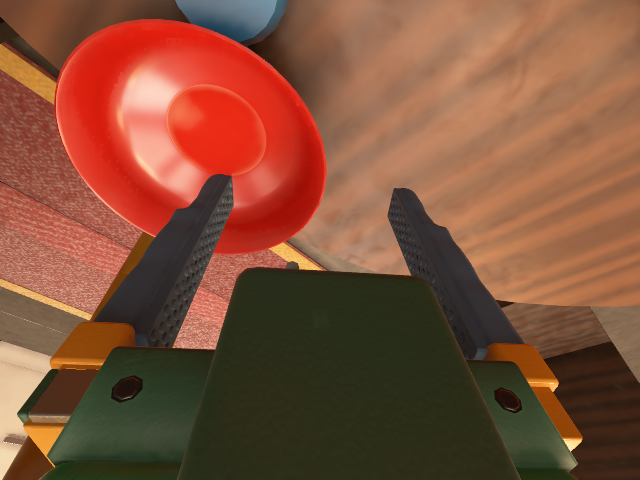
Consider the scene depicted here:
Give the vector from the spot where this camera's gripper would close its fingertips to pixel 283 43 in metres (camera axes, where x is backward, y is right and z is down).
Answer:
(-0.044, -0.020, -0.106)

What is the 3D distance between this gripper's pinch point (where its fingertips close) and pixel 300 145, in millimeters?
89

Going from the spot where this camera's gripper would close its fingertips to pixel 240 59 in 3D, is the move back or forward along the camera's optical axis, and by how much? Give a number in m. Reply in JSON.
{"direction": "forward", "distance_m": 0.034}

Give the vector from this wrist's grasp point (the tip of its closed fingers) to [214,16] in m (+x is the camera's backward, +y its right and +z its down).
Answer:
(-0.016, -0.056, -0.104)

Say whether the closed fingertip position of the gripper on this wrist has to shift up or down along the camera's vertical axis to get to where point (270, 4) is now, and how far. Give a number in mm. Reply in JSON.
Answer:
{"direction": "up", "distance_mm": 107}

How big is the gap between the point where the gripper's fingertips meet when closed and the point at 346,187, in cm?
12.9

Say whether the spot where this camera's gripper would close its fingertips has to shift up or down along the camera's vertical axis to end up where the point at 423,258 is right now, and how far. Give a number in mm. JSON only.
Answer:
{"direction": "down", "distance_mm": 29}

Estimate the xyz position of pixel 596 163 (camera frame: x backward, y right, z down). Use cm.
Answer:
(-26.7, 22.9, -6.3)

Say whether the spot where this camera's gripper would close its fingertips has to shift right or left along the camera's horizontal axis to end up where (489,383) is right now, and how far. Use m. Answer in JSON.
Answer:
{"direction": "right", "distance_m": 0.036}

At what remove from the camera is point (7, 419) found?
2.063 metres

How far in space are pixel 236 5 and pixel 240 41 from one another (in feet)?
0.057

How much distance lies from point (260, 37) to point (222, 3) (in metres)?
0.026

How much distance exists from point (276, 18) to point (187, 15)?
0.050 metres

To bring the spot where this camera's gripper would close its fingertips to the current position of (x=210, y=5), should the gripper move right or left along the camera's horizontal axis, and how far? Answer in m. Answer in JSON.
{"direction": "left", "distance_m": 0.057}

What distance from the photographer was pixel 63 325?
205.3 centimetres

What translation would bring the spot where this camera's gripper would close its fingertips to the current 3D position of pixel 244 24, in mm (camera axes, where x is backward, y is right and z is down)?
(-18, -40, -101)

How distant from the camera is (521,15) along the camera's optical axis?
197mm

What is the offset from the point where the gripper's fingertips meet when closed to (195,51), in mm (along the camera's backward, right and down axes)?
(-33, -74, -94)

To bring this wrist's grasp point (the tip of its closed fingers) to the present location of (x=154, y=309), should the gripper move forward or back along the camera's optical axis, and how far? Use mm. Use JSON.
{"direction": "back", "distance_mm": 84}

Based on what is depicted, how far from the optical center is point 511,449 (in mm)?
52
